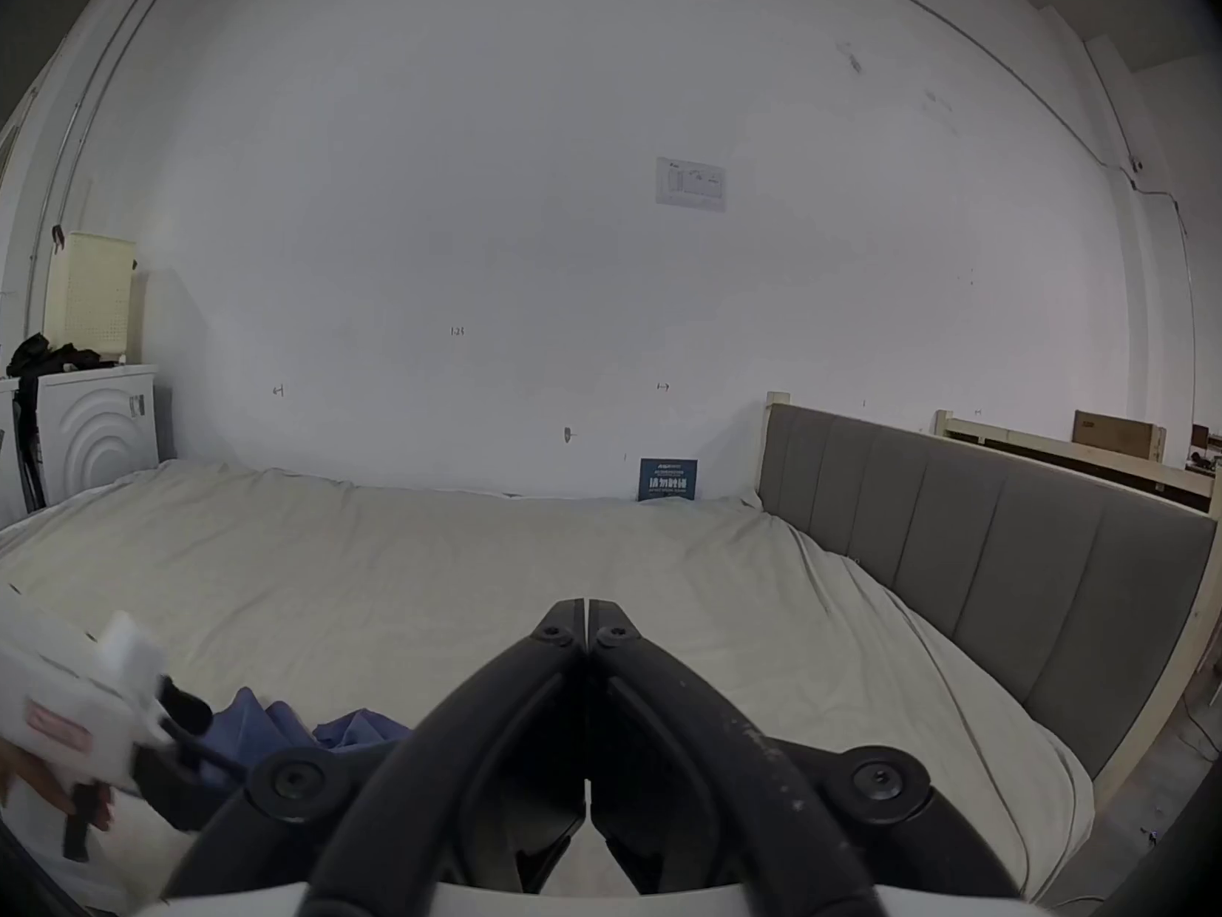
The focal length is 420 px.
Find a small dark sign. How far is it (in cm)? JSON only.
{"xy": [661, 478], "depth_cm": 126.0}
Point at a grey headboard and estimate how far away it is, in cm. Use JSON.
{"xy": [902, 505], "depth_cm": 57.7}
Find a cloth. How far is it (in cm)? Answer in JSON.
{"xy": [310, 592], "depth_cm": 53.6}
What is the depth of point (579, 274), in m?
1.170
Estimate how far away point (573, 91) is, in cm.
107.7
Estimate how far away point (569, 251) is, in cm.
115.9
